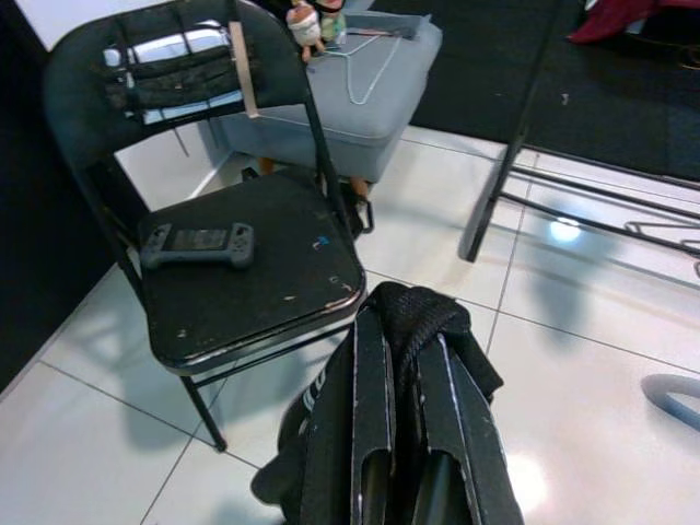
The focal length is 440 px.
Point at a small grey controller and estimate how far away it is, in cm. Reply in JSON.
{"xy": [230, 246], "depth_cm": 76.1}
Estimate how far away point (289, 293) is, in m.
0.73
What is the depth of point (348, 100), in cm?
100.6
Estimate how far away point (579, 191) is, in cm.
124.9
